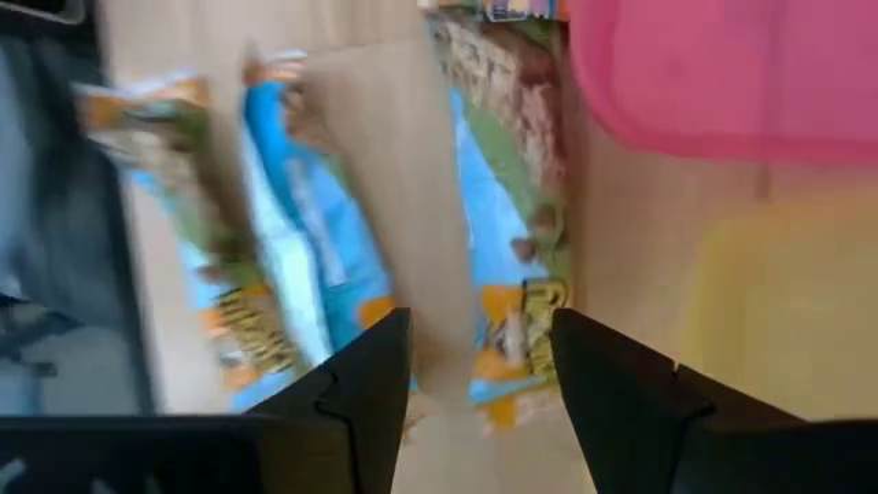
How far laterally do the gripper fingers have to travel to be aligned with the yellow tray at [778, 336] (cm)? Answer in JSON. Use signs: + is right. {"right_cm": 9.0}
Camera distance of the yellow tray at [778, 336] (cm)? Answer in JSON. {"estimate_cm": 13.1}
